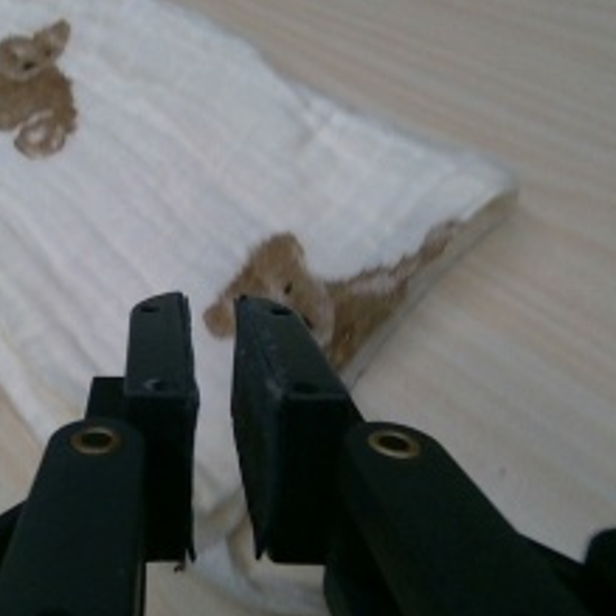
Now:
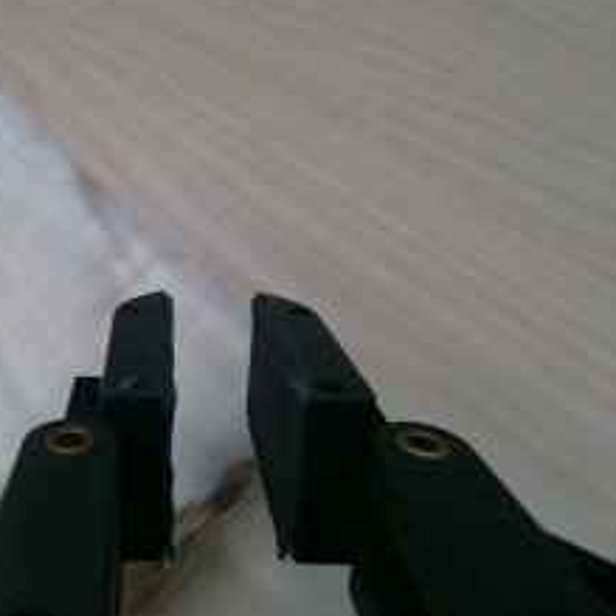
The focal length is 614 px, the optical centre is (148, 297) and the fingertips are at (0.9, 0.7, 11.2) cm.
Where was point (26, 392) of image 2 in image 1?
[246, 204]
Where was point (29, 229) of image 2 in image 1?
[228, 97]
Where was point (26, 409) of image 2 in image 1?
[250, 215]
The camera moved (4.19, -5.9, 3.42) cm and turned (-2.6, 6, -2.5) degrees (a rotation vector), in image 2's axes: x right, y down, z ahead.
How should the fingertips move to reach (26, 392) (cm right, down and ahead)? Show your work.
Match in image 1: (246, 204)
Lens distortion: small
Without the rotation = (246, 204) rotated by (2.6, -6, 2.5) degrees = (186, 179)
Parallax in y = 179 - 392 = -213 px
Pixels from centre = 179 - 297 = -118 px
Depth = (focal length * move down - pixels from centre * move ahead) / parallax = (614 * (-5.9) - (-118) * 3.42) / (-213) = (-3622.6 - (-403.56)) / (-213) = -3219.04 / (-213) = 15.1 cm
Right of the camera = (x - centre x) * depth / focal length = (26 - 148) * 15.1 / 614 = -3.0 cm
Down from the camera = (y - centre y) * depth / focal length = (392 - 297) * 15.1 / 614 = 2.3 cm
From the fingertips = (right, down, depth) - fingertips = (-3.0, 2.3, 15.1) - (0.9, 0.7, 11.2) = (-3.9, 1.6, 3.9) cm
If I closed now, would that point be between the fingertips? no
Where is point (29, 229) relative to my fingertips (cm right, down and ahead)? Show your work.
Match in image 1: (228, 97)
Lens distortion: small
Without the rotation = (228, 97) rotated by (2.6, -6, 2.5) degrees = (173, 70)
Parallax in y = 70 - 229 = -159 px
Pixels from centre = 70 - 297 = -227 px
Depth = (focal length * move down - pixels from centre * move ahead) / parallax = (614 * (-5.9) - (-227) * 3.42) / (-159) = (-3622.6 - (-776.34)) / (-159) = -2846.26 / (-159) = 17.9 cm
Right of the camera = (x - centre x) * depth / focal length = (29 - 148) * 17.9 / 614 = -3.5 cm
Down from the camera = (y - centre y) * depth / focal length = (229 - 297) * 17.9 / 614 = -2.0 cm
From the fingertips = (right, down, depth) - fingertips = (-3.5, -2.0, 17.9) - (0.9, 0.7, 11.2) = (-4.4, -2.7, 6.7) cm
If I closed now, would that point be between the fingertips? no
